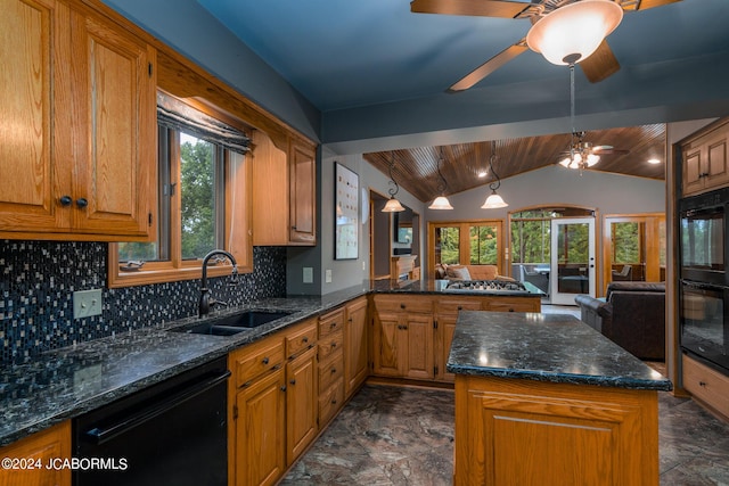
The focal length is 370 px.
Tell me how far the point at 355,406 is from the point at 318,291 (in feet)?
3.19

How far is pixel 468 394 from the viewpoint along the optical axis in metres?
1.29

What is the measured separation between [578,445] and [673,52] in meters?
2.44

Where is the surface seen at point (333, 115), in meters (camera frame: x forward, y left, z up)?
(3.16, 0.27, 1.09)

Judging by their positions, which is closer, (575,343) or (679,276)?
(575,343)

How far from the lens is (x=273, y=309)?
238cm

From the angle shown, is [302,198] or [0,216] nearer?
[0,216]

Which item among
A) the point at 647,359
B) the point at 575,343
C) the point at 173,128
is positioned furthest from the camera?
the point at 647,359

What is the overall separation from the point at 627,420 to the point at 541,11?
1.48 m

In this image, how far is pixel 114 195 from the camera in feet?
4.42

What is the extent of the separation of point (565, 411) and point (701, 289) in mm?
2529

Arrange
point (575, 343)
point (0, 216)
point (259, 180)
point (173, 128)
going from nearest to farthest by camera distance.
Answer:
1. point (0, 216)
2. point (575, 343)
3. point (173, 128)
4. point (259, 180)

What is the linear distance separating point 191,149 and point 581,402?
2.36 meters

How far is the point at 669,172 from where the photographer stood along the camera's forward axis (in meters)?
3.21

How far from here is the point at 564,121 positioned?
8.68ft

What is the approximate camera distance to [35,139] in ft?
3.61

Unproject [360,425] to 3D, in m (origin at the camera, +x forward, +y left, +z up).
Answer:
(2.65, 0.03, -1.31)

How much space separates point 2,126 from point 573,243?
9162mm

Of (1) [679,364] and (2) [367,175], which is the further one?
(2) [367,175]

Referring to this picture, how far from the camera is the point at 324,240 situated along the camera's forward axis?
10.6ft

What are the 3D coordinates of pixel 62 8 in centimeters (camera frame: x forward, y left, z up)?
(118, 97, 75)

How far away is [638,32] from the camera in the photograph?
2.05 m

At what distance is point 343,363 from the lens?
9.27ft
